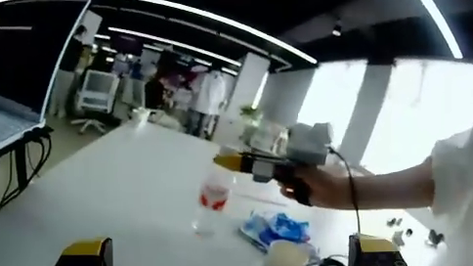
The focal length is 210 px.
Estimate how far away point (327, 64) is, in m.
3.96
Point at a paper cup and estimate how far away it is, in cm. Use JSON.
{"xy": [287, 257], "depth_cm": 32.0}
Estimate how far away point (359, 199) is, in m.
0.28
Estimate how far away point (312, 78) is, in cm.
448.1
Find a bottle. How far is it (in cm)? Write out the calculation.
Position in the image: (216, 189)
Endpoints: (198, 197), (224, 205)
Size in the image = sqrt((224 - 198)**2 + (205 - 197)**2) = 27 px
Real size ~ 4.8 cm
Depth = focal length * real size / size in the image = 210 * 4.8 / 27 = 37.3 cm
